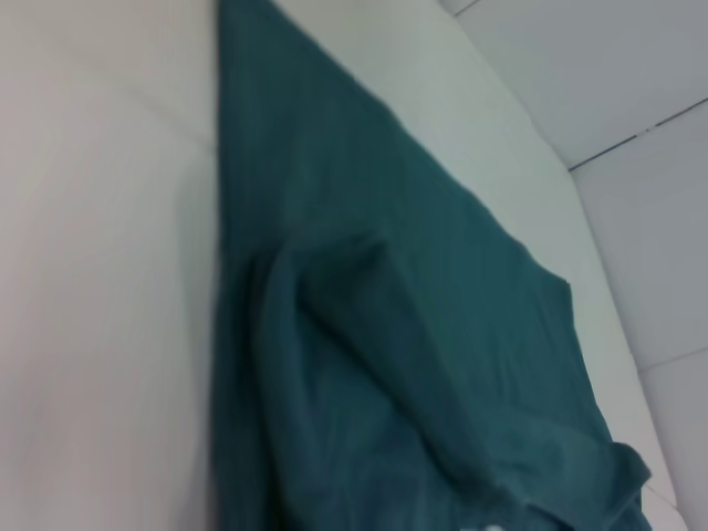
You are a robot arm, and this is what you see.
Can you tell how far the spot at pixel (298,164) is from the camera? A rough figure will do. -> 39 cm
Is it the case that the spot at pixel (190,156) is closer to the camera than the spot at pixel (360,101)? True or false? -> true
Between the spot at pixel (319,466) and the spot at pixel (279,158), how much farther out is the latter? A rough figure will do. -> 8 cm
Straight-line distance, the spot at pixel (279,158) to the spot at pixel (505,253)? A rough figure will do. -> 33 cm
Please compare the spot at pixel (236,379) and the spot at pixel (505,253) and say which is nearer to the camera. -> the spot at pixel (236,379)
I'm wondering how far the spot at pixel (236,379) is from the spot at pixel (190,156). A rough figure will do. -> 11 cm
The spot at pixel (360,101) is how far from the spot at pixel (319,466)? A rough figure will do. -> 30 cm
